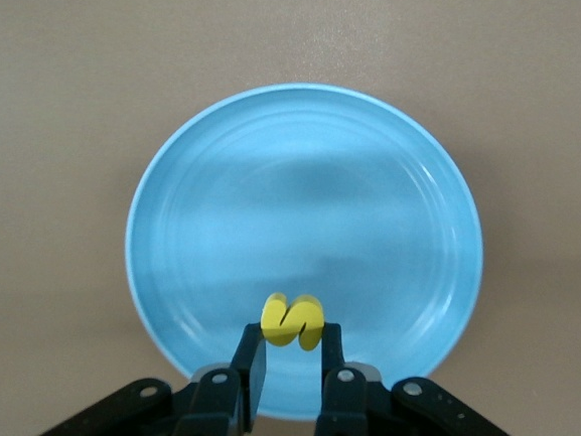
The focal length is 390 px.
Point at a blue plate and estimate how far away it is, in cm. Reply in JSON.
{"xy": [296, 189], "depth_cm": 22.4}
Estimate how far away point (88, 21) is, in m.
0.212
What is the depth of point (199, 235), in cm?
22.8
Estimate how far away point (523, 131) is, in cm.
22.3
